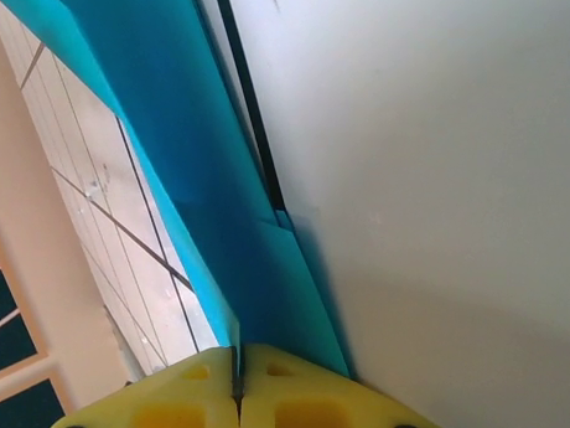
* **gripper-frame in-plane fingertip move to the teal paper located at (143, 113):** left: 2 cm; up: 5 cm
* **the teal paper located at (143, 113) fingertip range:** 5 cm
